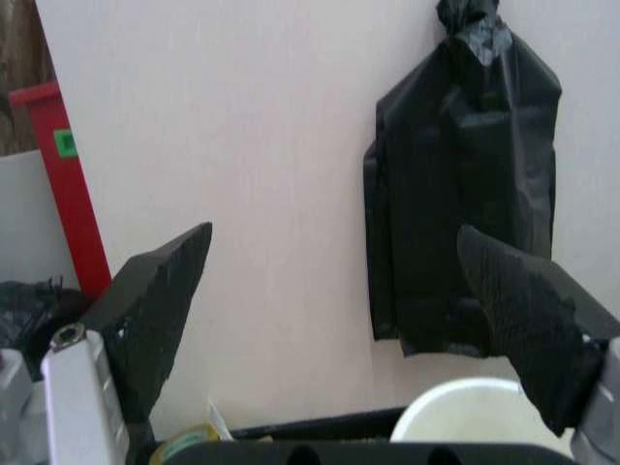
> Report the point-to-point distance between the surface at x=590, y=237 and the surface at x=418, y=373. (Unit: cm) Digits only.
35.7
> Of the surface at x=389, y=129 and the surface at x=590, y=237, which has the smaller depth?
surface at x=389, y=129
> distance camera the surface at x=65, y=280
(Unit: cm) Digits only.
72.2
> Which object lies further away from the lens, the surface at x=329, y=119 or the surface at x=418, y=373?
surface at x=418, y=373
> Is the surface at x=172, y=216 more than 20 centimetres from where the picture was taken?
yes
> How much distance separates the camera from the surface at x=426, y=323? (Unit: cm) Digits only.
51.9
